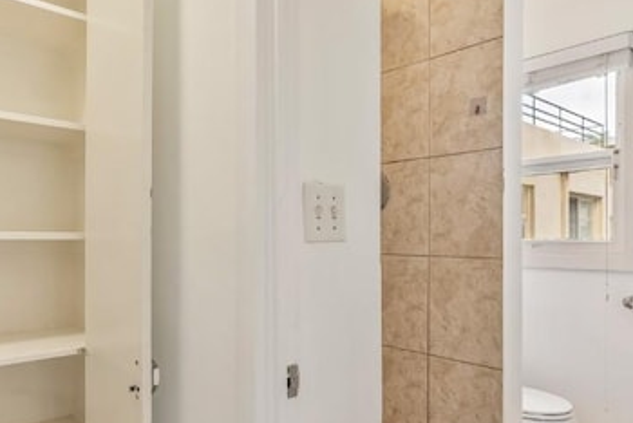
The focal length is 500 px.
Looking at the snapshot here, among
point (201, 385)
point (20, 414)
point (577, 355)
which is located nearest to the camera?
point (201, 385)

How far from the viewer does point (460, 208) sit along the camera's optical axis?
1764 mm

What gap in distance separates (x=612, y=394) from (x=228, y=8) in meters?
2.51

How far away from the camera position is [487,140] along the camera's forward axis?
1710 millimetres

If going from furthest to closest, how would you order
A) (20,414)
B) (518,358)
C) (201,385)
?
(518,358) → (20,414) → (201,385)

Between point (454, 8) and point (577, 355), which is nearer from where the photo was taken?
point (454, 8)

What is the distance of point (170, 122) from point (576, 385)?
2432 millimetres

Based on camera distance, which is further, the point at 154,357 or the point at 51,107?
the point at 51,107

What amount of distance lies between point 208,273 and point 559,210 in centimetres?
230

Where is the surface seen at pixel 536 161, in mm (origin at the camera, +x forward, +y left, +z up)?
(2819, -1133, 247)

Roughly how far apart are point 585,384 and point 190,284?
2318 millimetres

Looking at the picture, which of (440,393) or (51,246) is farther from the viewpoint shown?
(440,393)

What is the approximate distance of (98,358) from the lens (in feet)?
3.48

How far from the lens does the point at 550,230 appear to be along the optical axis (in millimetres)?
2751

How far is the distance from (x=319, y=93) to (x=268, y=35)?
15 cm

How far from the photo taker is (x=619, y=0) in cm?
250

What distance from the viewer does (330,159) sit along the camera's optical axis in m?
0.96

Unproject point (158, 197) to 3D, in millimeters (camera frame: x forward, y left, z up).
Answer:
(1089, 362, 29)

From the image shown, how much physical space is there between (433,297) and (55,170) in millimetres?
1329

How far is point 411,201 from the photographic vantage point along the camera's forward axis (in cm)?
190

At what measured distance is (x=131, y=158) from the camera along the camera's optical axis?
95cm

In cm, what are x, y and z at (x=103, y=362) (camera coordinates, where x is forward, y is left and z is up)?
(103, 48, -34)

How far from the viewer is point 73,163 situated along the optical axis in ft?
4.68
